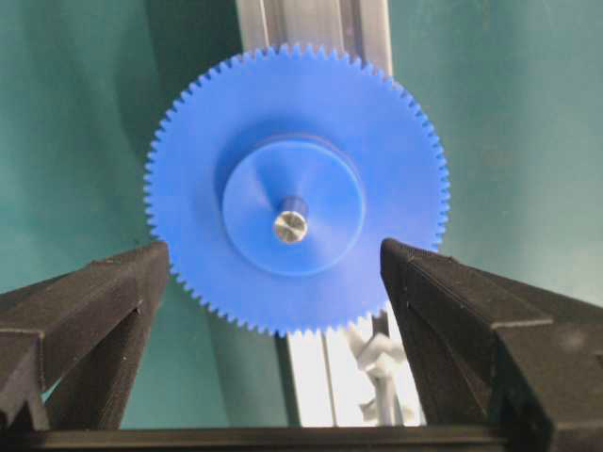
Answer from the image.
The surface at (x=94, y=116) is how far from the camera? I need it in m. ~0.288 metres
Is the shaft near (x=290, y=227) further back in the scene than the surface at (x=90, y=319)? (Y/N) Y
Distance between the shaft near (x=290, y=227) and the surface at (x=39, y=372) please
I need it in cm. ~8.9 centimetres
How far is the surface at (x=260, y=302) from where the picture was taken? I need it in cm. ~20.2 centimetres
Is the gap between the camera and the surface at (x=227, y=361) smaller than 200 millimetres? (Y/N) N
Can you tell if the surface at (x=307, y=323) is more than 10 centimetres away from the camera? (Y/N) Y
